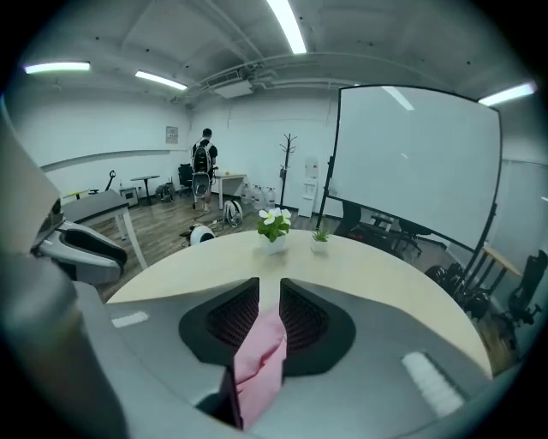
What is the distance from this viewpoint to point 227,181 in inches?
143.92

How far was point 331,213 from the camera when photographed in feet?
9.193

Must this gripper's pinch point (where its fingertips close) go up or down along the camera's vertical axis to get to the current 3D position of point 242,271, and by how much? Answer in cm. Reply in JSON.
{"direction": "down", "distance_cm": 9.7}

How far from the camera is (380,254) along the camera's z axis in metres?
0.437

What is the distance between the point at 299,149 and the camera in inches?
103.41

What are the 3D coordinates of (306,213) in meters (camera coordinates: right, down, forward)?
(0.775, -0.036, 2.818)

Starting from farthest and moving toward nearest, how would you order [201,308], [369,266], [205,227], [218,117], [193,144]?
[193,144] > [218,117] > [205,227] > [369,266] > [201,308]

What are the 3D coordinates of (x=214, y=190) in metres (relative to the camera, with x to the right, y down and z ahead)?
(-1.848, -0.807, 3.992)

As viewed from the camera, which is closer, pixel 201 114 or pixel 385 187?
pixel 385 187

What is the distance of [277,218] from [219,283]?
222 millimetres

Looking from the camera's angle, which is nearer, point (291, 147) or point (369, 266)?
point (369, 266)

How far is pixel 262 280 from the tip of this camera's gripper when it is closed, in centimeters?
22.7

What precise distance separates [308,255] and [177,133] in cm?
522.1

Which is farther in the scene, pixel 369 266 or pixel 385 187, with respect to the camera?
pixel 385 187

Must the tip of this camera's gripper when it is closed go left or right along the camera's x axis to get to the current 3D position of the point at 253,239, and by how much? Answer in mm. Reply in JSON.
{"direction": "left", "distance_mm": 58}

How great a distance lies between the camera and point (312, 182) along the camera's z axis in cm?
259.4

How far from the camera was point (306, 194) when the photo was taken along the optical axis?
2717 mm

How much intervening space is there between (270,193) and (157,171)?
358.5 centimetres

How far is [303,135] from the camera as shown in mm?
2514

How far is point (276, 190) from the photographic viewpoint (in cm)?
307.9

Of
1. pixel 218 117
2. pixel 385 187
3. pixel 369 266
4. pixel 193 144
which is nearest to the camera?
pixel 369 266

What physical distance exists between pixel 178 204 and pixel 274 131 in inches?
116.60

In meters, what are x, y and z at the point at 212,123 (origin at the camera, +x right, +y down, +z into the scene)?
(-1.790, -2.809, 3.293)

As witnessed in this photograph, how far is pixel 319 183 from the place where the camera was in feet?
8.669

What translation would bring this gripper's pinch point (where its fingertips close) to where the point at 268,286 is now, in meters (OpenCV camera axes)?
(0.000, 0.119, 0.182)

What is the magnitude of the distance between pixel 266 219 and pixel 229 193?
144.28 inches

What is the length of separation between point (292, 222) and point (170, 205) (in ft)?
9.780
